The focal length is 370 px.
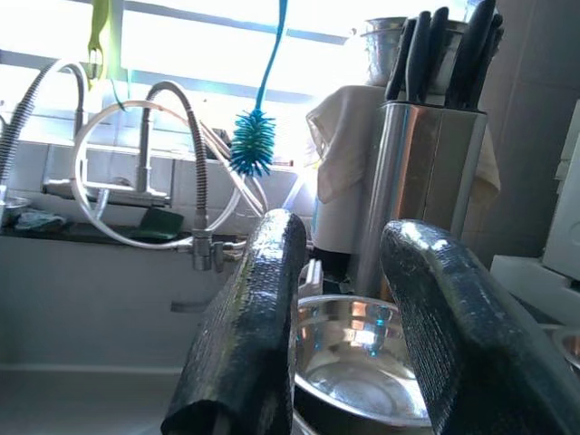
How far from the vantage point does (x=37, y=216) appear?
542 mm

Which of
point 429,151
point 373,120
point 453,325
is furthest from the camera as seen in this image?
point 373,120

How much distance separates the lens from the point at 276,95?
62.9 centimetres

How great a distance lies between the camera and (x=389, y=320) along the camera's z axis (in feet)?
0.993

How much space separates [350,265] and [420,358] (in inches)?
15.67

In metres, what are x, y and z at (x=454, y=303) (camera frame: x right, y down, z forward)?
(0.028, 0.015, 0.061)

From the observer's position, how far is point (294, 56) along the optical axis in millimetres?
631

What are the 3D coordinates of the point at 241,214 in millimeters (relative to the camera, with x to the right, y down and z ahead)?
(-83, 3, 593)

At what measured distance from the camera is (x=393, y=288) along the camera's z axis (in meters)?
0.092

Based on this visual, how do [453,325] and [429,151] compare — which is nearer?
[453,325]

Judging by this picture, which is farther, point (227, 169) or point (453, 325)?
point (227, 169)

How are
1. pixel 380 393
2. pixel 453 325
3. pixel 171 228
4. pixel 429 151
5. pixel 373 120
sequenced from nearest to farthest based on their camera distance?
pixel 453 325, pixel 380 393, pixel 429 151, pixel 373 120, pixel 171 228

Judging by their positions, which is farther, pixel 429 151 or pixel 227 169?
pixel 227 169

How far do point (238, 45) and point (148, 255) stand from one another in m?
0.376

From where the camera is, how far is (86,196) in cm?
53.8

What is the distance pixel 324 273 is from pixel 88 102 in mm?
438

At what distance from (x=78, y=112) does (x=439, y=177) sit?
1.674 ft

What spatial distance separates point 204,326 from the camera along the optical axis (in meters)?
0.060

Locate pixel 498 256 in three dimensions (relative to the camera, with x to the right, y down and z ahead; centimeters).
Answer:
(34.8, 7.5, 60.7)

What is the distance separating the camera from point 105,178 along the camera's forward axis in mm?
574

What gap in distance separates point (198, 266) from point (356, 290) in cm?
19.8

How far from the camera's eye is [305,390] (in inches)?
8.79

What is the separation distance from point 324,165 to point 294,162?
138 millimetres
